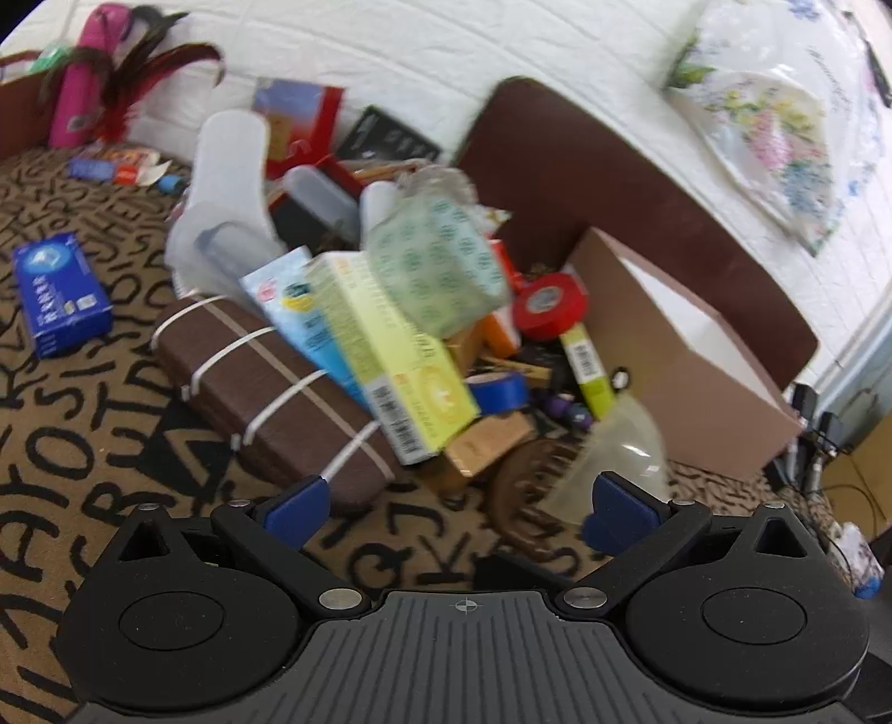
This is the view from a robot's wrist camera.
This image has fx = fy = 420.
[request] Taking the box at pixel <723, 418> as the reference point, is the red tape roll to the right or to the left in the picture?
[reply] left
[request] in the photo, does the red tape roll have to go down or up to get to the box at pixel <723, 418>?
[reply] down
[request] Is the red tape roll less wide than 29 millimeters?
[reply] no
